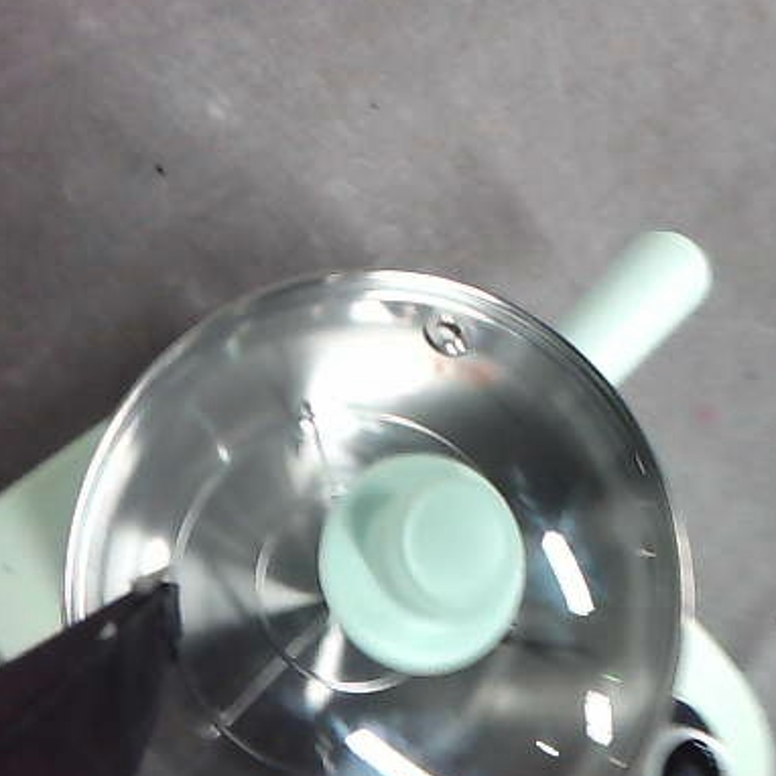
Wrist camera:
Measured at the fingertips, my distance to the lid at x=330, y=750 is 13 centimeters.
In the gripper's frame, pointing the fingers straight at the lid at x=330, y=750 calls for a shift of 4 centimeters left and 10 centimeters down.
